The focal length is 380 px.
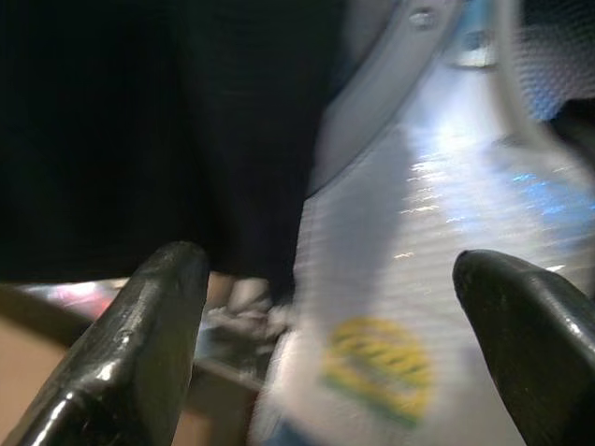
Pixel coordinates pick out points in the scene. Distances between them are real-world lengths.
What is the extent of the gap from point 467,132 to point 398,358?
5.06 inches

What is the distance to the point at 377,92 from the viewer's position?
14.5cm

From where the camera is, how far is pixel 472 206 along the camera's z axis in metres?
0.19

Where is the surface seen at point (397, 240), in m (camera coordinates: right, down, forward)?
(0.052, 0.009, 0.199)

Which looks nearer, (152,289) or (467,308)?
(152,289)

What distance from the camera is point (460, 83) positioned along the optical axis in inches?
7.27

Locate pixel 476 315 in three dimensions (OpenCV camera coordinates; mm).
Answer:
(43, 22, 91)

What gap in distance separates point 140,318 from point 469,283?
0.08m

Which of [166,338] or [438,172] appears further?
[438,172]

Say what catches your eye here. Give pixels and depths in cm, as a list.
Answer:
- label (380, 368): 21.8 cm

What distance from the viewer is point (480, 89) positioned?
0.18m

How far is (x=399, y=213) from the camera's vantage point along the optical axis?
197 millimetres

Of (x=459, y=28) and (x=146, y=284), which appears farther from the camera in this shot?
(x=459, y=28)

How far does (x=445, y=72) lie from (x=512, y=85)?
0.106 ft

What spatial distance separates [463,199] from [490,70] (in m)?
0.06

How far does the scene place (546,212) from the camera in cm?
18.0

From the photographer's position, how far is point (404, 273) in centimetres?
20.1

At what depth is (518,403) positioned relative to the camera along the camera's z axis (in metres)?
0.07
